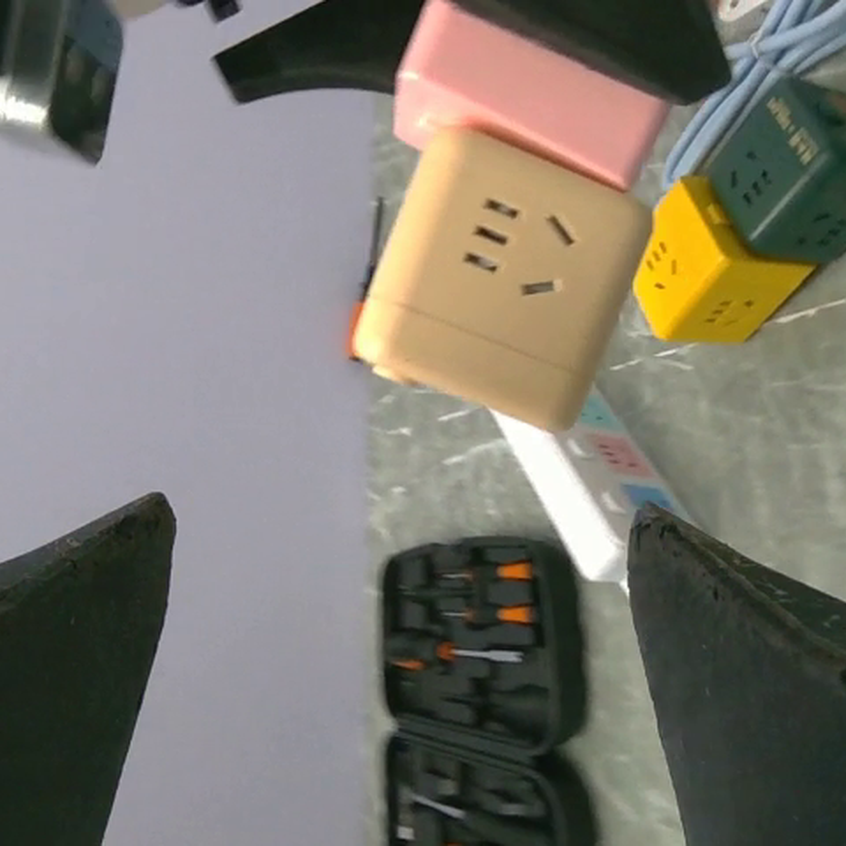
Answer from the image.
After a vertical flip (top swapped with bottom), which half of the image would the green cube at (809,171) be in, right or left?
Right

Is it correct to say that the tan plastic cube adapter sits nearer to the camera than the green cube at (809,171)?
Yes

Would shoving the green cube at (809,171) rightward bring it closer to the middle of the picture?
No

